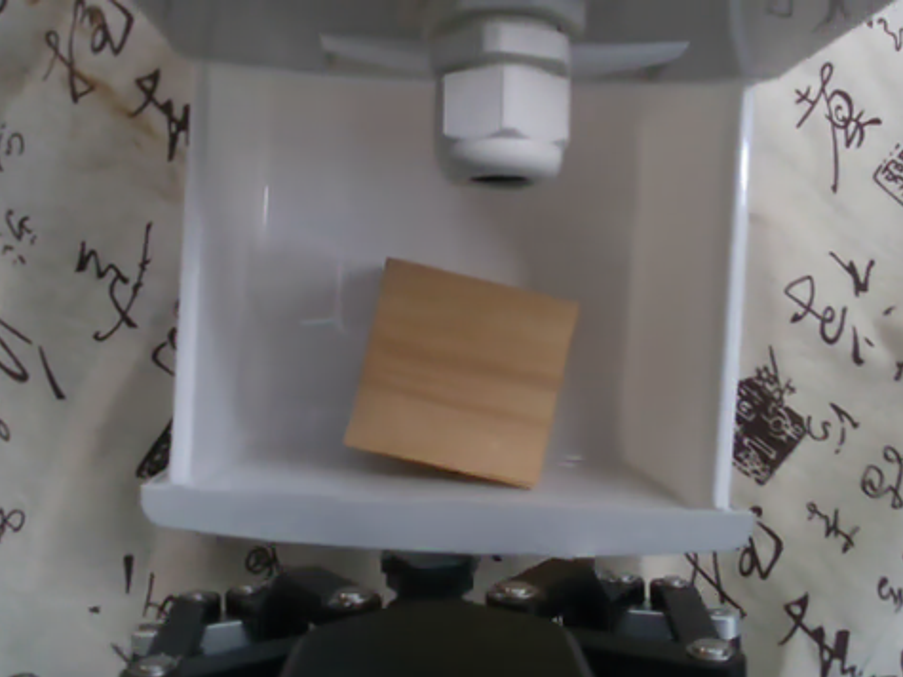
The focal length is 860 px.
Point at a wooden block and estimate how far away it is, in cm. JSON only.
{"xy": [470, 335], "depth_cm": 26.0}
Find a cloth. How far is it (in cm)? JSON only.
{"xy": [14, 97], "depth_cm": 31.5}
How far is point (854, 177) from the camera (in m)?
0.336
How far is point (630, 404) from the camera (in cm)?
32.6
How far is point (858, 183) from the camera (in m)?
0.336
